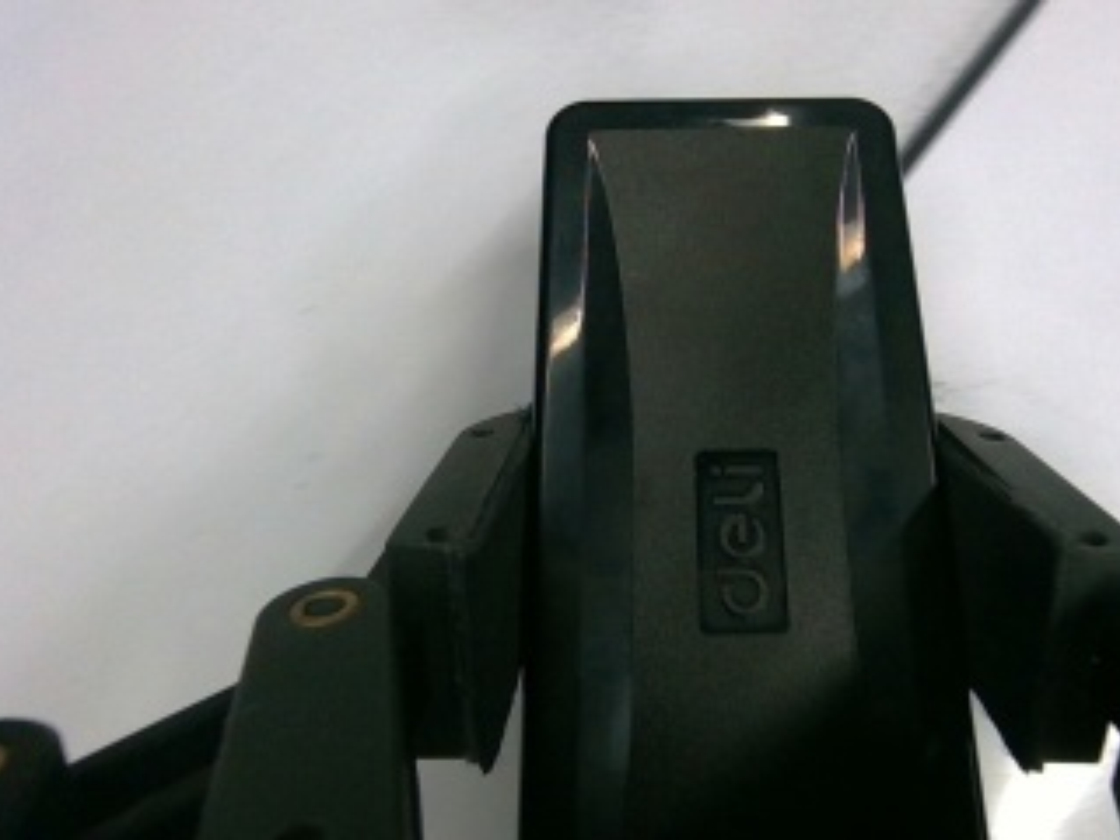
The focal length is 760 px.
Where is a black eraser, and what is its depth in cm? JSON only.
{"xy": [733, 474], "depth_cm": 7.9}
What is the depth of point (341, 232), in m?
0.143
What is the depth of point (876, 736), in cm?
7.2
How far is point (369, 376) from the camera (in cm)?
13.3
